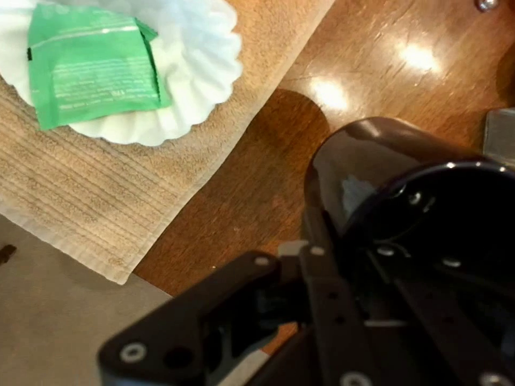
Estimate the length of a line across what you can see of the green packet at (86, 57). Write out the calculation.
Physical size ≈ 8.3 cm
Edge pixels: (28, 69), (149, 46)
Size in the image = √((149 - 28)² + (69 - 46)²) = 123 px
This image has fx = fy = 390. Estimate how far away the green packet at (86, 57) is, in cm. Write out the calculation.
Distance from the camera = focal length · physical size / size in the image = 390 · 8.3 / 123 = 26.3 cm
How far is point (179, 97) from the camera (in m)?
0.294
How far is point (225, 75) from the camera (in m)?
0.283
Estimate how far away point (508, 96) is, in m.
0.345
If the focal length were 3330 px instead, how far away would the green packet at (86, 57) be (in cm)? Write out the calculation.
Distance from the camera = focal length · physical size / size in the image = 3330 · 8.3 / 123 = 224.7 cm
